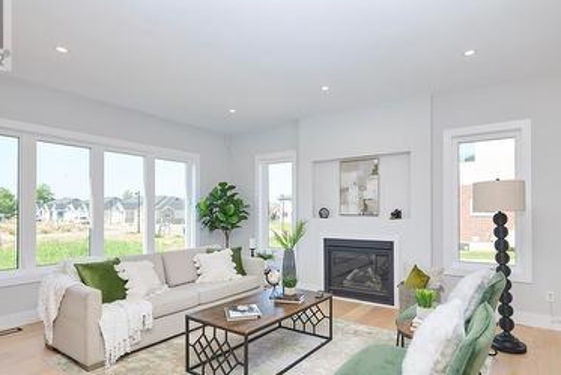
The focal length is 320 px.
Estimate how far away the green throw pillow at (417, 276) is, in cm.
362.9
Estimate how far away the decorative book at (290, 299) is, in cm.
322.9
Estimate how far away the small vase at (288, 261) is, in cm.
376.4
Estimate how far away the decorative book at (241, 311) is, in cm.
278.5
